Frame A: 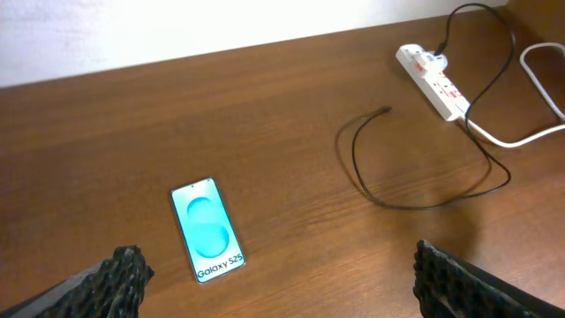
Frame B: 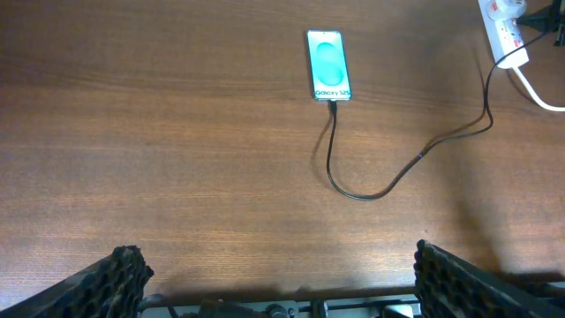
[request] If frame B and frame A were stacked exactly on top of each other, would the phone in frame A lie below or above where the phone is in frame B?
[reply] below
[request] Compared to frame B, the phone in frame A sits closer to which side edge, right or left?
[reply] left
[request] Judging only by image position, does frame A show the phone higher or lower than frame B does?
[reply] lower
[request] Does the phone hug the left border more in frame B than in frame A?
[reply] no
